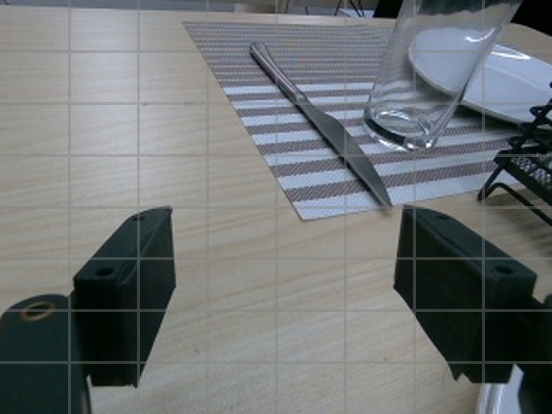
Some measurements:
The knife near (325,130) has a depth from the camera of 10 in.
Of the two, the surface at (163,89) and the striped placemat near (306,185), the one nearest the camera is the striped placemat near (306,185).
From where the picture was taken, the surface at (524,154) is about 9 in away.
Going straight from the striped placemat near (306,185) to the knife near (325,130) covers 2 in.
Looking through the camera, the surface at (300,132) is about 11 in away.
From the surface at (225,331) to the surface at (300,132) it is 6 in.
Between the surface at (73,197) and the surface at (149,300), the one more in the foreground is the surface at (149,300).
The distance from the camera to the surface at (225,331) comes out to 6 in.
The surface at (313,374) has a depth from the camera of 6 in.
